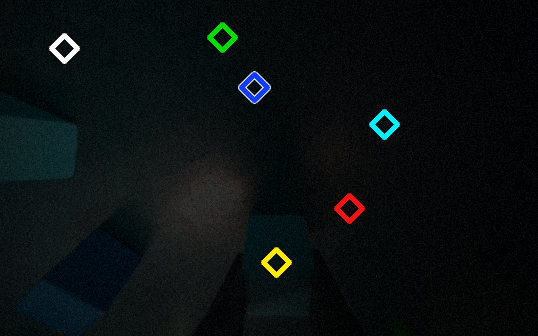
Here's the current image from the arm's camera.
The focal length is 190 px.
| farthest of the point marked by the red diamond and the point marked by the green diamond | point marked by the red diamond |
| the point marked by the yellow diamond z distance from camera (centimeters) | 8 |
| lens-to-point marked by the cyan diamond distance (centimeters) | 9 |
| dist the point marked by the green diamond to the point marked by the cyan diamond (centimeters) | 8 |
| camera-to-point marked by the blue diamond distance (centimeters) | 8 |
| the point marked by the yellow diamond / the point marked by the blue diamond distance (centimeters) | 7 |
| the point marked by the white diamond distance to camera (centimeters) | 8 |
